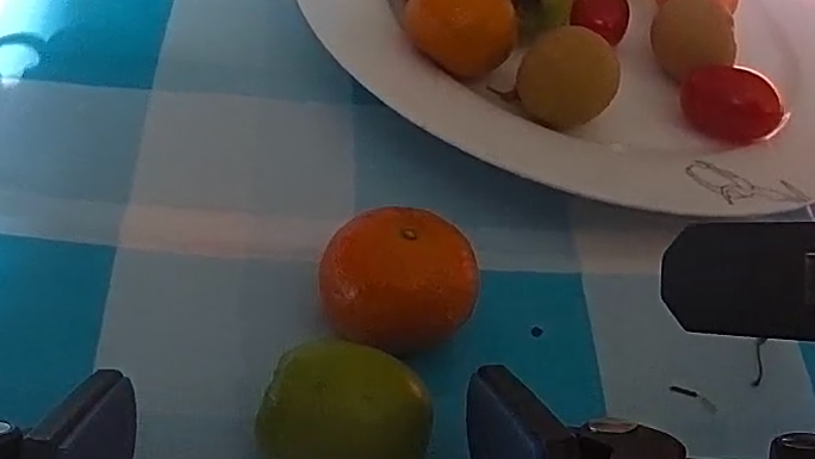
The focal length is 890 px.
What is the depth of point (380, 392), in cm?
15.8
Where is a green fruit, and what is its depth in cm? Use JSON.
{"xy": [343, 422], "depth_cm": 15.6}
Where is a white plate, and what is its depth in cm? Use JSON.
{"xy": [635, 153], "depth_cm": 22.8}
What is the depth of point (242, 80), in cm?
25.1
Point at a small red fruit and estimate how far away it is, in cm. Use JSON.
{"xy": [602, 7], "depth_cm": 25.9}
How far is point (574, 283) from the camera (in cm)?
20.7
